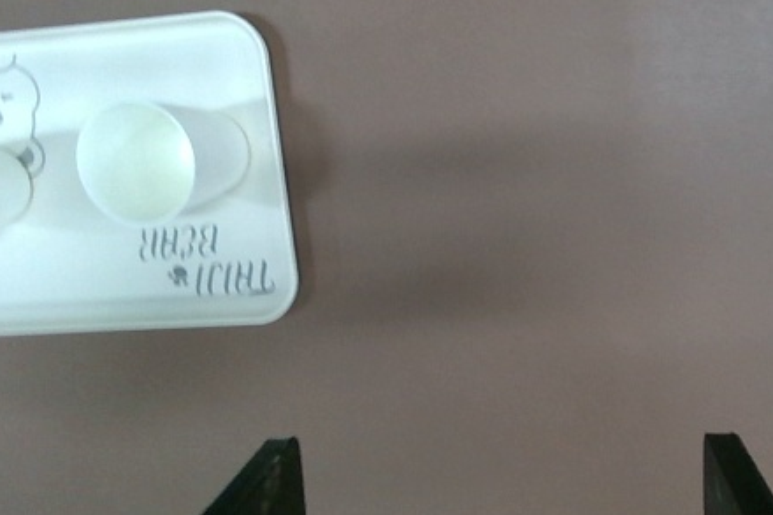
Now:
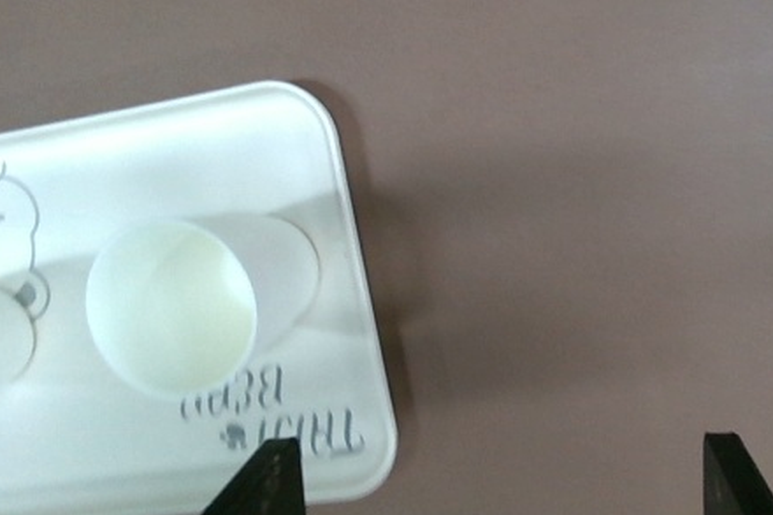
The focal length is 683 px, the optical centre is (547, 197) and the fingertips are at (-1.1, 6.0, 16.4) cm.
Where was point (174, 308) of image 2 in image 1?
[139, 169]
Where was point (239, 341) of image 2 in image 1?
[182, 192]
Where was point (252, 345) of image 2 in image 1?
[190, 195]
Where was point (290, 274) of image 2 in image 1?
[226, 156]
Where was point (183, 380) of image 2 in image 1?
[141, 214]
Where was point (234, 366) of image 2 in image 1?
[177, 208]
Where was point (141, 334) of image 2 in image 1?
[114, 180]
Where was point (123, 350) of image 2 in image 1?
[101, 190]
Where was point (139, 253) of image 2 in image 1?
[120, 124]
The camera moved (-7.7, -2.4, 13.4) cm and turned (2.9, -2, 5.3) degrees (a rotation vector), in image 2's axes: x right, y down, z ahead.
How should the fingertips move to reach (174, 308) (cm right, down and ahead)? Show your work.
Match in image 1: (139, 169)
Lens distortion: small
With the camera's turn undone = (139, 169) rotated by (-2.9, 2, -5.3) degrees = (171, 240)
Parallax in y = 240 - 308 = -68 px
Pixels from centre = 240 - 197 = 43 px
Depth = (focal length · move down - pixels from centre · move ahead) / parallax = (683 · (-2.4) - 43 · 13.4) / (-68) = (-1639.2 - 576.2) / (-68) = -2215.4 / (-68) = 32.6 cm
Right of the camera ≈ -18.0 cm
Down from the camera ≈ 5.3 cm
From the fingertips = (right, down, depth) - fingertips = (-18.0, 5.3, 32.6) - (-1.1, 6.0, 16.4) = (-16.9, -0.7, 16.2) cm
Is that point where the fingertips would close? no
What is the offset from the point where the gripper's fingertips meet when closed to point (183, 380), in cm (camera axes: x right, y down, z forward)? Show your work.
Match in image 1: (141, 214)
Lens distortion: small
With the camera's turn undone = (141, 214) rotated by (-2.9, 2, -5.3) degrees = (176, 284)
Parallax in y = 284 - 380 = -96 px
Pixels from centre = 284 - 197 = 87 px
Depth = (focal length · move down - pixels from centre · move ahead) / parallax = (683 · (-2.4) - 87 · 13.4) / (-96) = (-1639.2 - 1165.8) / (-96) = -2805 / (-96) = 29.2 cm
Right of the camera ≈ -15.7 cm
Down from the camera ≈ 7.9 cm
From the fingertips = (right, down, depth) - fingertips = (-15.7, 7.9, 29.2) - (-1.1, 6.0, 16.4) = (-14.6, 1.9, 12.8) cm
Is that point where the fingertips would close? no
